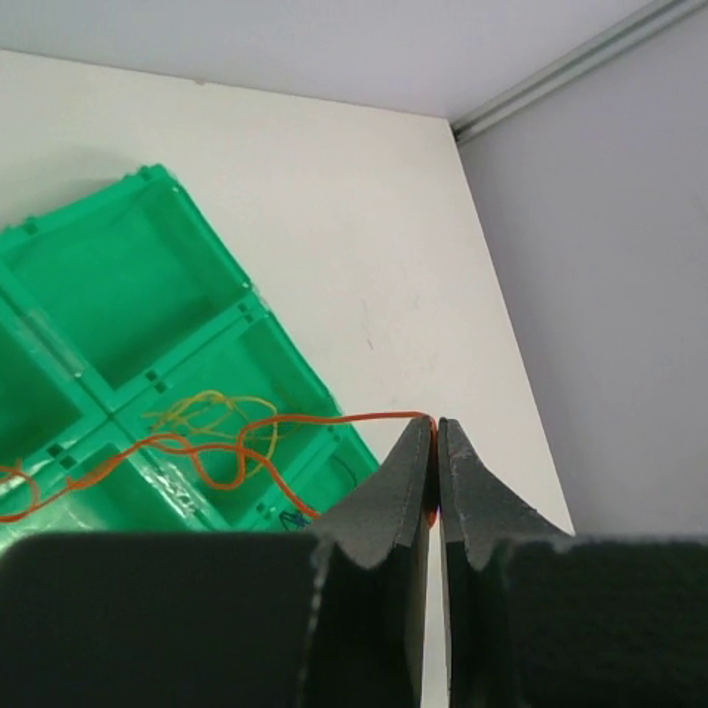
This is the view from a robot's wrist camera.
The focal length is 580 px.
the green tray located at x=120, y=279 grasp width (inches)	4.7
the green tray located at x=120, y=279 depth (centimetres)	44.8
